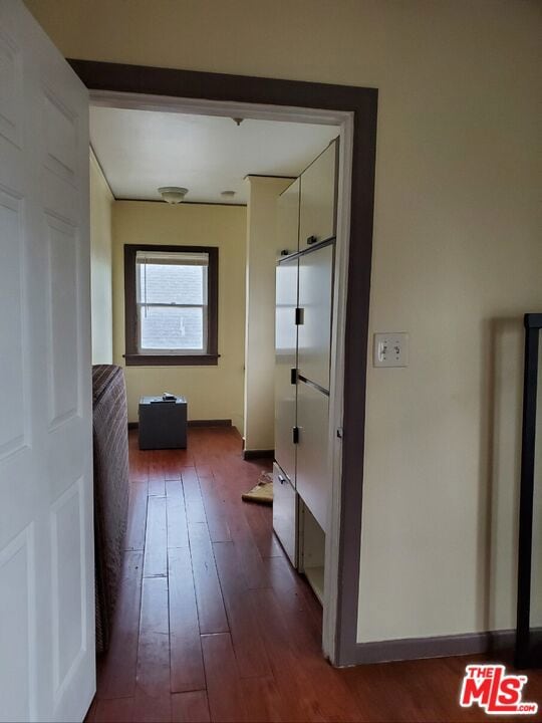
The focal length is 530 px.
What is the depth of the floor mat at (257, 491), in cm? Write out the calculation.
Edge pixels: (263, 472), (263, 504)
Real size ≈ 23.2 cm
Size in the image = 504 − 472 = 32 px
Distance from the camera = focal length × real size ÷ size in the image = 530 × 23.2 ÷ 32 = 384.2 cm
